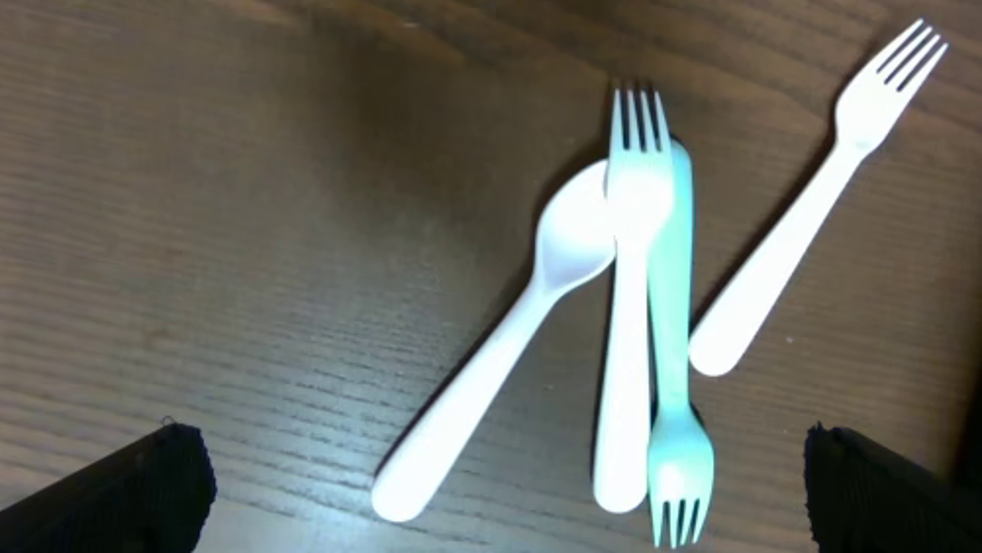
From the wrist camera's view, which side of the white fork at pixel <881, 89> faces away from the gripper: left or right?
right
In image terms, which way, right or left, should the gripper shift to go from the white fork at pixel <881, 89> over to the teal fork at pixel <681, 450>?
left
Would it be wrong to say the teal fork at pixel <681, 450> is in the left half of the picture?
yes
